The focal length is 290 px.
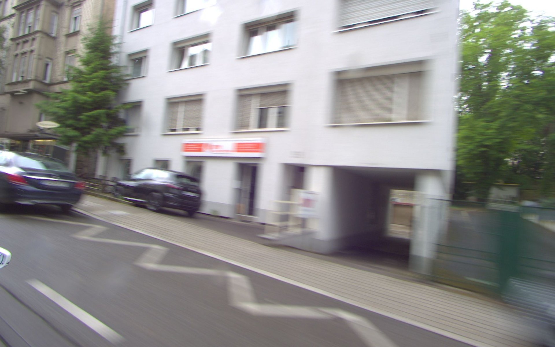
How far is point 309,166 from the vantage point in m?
11.7

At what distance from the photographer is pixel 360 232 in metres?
13.7

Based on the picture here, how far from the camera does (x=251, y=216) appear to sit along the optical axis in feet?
48.3

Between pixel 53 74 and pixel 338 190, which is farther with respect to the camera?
pixel 53 74

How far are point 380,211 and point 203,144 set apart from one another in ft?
36.3

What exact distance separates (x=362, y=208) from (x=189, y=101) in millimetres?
10075

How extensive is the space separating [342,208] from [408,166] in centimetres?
339

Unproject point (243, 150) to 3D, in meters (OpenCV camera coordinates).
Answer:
(-1.48, -1.24, 12.01)

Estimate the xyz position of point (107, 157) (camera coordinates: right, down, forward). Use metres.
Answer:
(-10.14, -1.38, 16.87)

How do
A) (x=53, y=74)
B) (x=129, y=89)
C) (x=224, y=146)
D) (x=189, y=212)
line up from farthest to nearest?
(x=53, y=74)
(x=129, y=89)
(x=224, y=146)
(x=189, y=212)

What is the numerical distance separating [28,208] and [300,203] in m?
7.60

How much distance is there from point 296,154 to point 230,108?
3.97 meters

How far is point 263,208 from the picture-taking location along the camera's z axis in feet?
37.6

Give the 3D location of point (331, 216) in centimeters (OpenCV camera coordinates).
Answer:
(192, 122, 1034)

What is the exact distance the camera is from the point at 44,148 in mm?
20764

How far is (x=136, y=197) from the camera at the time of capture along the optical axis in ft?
36.6

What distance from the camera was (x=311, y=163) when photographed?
10117mm

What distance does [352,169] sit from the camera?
10343mm

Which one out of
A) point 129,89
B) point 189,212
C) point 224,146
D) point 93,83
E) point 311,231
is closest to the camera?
point 311,231

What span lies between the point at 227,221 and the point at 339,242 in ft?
14.8

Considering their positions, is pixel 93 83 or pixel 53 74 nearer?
pixel 93 83

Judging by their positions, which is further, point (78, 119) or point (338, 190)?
point (78, 119)

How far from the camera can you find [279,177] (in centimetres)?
1124
